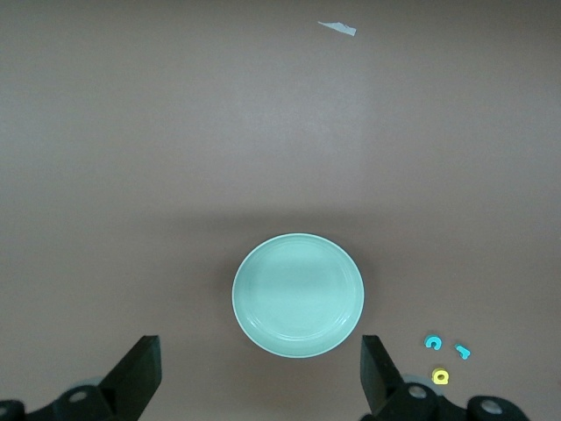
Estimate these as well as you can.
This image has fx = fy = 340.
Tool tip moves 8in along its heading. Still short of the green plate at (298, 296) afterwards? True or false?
true
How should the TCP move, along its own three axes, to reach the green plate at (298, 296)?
Shift 1.3in to the right, 3.9in down and 14.2in forward.
